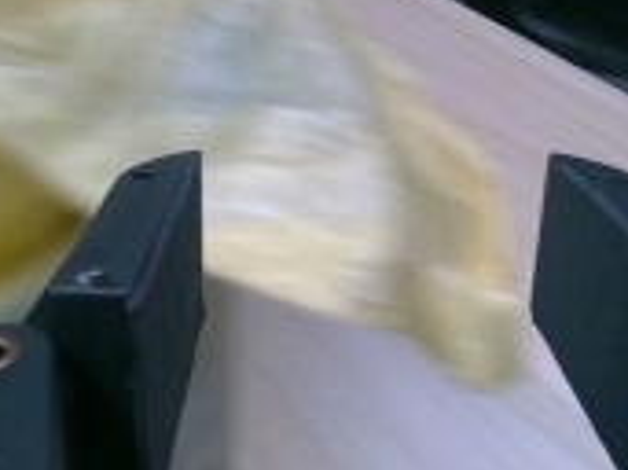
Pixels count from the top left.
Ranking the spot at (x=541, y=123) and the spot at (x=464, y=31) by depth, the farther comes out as the spot at (x=464, y=31).
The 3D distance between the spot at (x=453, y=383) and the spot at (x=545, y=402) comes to 0.040 metres.
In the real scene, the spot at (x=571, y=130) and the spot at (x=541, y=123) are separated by 0.018 metres, point to point.
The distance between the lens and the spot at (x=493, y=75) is 0.544 metres.
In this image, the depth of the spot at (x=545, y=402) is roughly 0.358 metres.
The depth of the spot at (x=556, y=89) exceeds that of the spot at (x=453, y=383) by 0.163 metres.
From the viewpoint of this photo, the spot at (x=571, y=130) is 0.497 metres away.
